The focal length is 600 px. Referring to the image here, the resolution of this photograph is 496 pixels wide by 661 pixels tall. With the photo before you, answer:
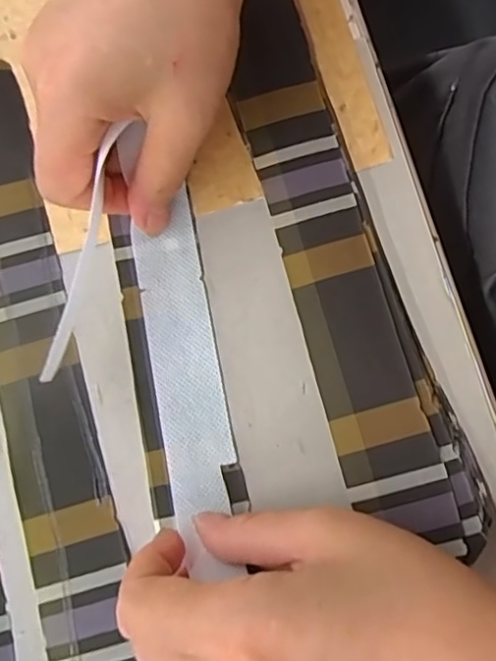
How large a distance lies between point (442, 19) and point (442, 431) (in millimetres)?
1120

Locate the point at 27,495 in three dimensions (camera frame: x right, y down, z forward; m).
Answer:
(-0.085, 0.064, 0.242)

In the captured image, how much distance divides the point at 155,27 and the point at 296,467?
0.163 meters

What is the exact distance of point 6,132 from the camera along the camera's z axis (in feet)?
0.861

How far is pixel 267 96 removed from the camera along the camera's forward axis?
250 millimetres

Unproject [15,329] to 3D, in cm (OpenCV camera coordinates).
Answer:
(-9.5, -0.1, 25.3)

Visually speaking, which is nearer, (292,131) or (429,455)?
(429,455)

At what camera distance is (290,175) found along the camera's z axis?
0.244 meters

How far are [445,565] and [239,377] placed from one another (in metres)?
0.108

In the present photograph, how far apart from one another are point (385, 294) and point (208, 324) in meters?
0.073

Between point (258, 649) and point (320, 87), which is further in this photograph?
point (320, 87)

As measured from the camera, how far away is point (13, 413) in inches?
9.73

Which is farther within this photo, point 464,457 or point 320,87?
point 320,87

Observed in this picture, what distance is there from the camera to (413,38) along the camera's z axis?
111.3 cm

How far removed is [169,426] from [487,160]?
218 mm

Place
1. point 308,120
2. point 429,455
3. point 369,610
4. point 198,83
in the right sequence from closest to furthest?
point 369,610 < point 198,83 < point 429,455 < point 308,120

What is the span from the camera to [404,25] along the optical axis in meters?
1.102

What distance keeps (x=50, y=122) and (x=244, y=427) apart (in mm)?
131

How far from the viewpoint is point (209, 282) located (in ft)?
0.821

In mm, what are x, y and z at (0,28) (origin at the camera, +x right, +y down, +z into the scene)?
(-111, -136, 273)

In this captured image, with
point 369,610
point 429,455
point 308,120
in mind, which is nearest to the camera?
point 369,610

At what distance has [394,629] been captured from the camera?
0.158 m

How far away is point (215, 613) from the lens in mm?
169
